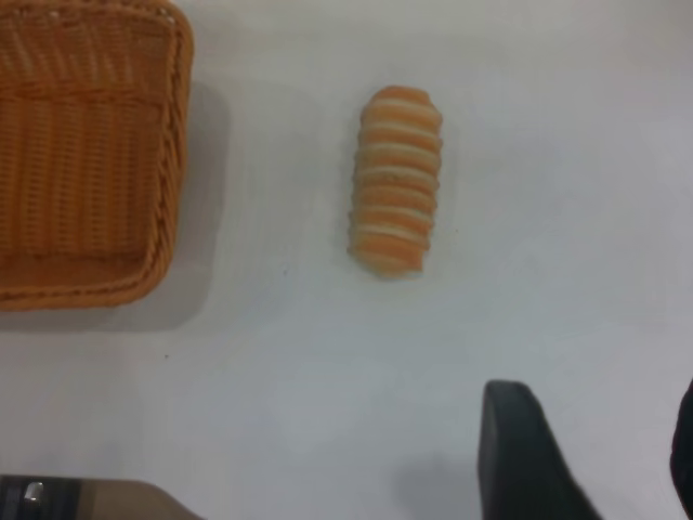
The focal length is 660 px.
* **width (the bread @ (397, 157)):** 0.061 m
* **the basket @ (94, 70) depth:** 0.490 m
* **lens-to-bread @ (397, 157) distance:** 0.468 m
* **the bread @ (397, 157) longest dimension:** 0.143 m
